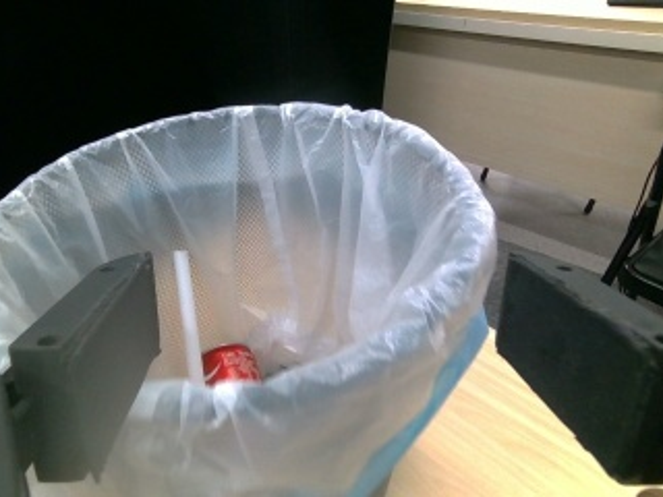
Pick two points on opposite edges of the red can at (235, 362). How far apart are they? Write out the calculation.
Actual size ≈ 4.7 cm
Opposite edges: (203, 367), (256, 360)
Apparent size = √((256 − 203)² + (367 − 360)²) = 53 px
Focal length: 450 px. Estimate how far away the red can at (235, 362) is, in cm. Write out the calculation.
Depth = focal length × actual size / apparent size = 450 × 4.7 / 53 = 39.9 cm
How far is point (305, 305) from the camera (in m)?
0.376
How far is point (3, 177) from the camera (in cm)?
103.8
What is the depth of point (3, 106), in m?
0.965
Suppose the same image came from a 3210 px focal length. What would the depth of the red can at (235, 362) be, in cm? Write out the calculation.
Depth = focal length × actual size / apparent size = 3210 × 4.7 / 53 = 284.7 cm
